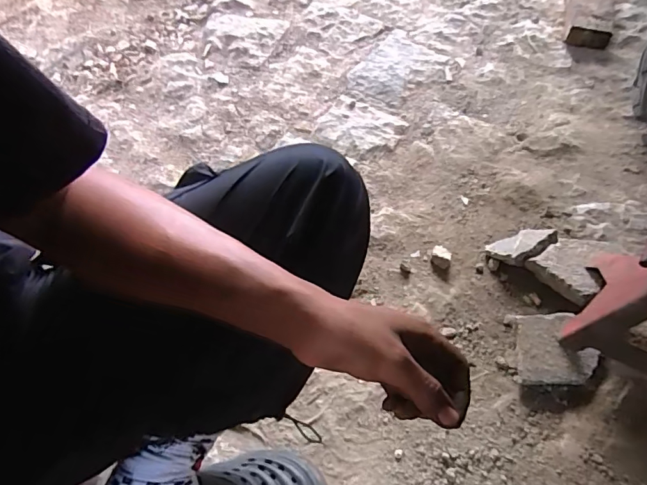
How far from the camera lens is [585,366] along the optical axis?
597mm

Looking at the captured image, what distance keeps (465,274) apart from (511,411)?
0.723ft

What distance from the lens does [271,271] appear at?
0.351 metres

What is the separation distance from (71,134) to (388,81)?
75.7cm

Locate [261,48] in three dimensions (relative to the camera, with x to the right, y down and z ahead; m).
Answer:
(-0.138, -0.434, 1.033)

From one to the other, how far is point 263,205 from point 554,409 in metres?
0.480

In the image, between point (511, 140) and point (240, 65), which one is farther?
point (240, 65)

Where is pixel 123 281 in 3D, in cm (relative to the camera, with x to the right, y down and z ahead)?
(-16.1, 3.2, 37.9)

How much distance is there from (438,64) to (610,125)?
365 millimetres

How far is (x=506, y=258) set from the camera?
70.5cm

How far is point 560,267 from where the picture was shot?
663 millimetres

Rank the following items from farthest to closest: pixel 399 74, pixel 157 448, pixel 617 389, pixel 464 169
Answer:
1. pixel 399 74
2. pixel 464 169
3. pixel 617 389
4. pixel 157 448

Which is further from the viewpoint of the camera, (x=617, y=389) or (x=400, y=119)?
(x=400, y=119)

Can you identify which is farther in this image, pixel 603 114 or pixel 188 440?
pixel 603 114

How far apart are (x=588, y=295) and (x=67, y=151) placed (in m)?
0.639

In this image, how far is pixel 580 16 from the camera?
0.940m

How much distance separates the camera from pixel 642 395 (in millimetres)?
569

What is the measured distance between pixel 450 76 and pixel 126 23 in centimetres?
77.6

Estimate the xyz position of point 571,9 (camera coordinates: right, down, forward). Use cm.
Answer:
(54.7, -51.5, 98.1)

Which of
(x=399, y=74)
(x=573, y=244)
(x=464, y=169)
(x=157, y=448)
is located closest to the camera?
(x=157, y=448)

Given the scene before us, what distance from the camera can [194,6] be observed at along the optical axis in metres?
1.139

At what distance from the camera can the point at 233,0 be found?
1127 millimetres

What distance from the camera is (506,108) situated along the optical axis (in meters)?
0.915
